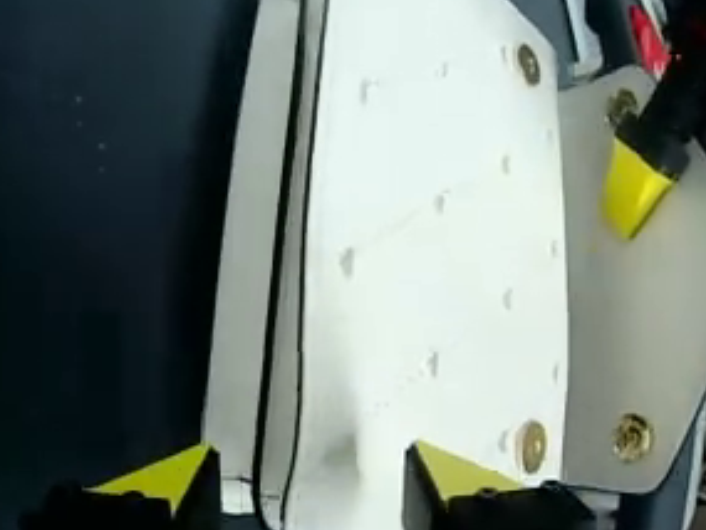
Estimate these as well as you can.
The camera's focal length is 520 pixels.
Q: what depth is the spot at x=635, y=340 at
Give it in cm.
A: 19.6
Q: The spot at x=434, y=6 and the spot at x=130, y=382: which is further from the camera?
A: spot at x=434, y=6
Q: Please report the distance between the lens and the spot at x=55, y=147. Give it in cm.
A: 12.3
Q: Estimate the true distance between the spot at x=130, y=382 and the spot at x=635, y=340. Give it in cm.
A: 19.1
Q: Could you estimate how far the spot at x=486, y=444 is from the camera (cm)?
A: 16.6
